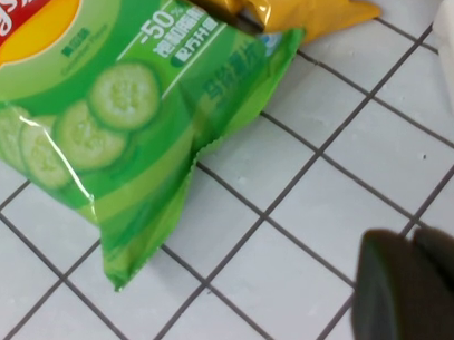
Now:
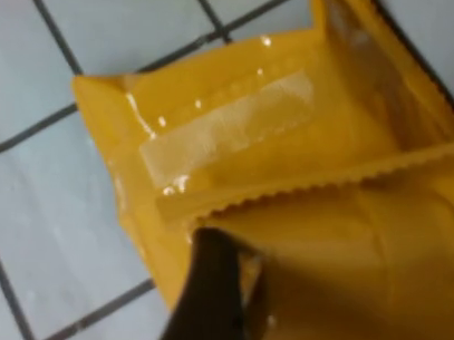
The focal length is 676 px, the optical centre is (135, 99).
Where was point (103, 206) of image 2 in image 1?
out of view
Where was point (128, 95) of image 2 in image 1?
out of view
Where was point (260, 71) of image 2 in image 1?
out of view
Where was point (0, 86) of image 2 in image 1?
out of view
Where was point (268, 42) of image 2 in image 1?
out of view
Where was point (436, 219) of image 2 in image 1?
out of view
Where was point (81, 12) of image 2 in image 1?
out of view
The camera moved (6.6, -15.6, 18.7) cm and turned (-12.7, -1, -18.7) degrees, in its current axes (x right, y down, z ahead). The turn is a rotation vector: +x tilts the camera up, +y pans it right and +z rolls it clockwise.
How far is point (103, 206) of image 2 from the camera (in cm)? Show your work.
Same point in image 1: out of view, so can't triangulate
Estimated depth ≈ 17.3 cm
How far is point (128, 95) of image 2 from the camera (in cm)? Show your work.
Same point in image 1: out of view, so can't triangulate
Estimated depth ≈ 16.1 cm
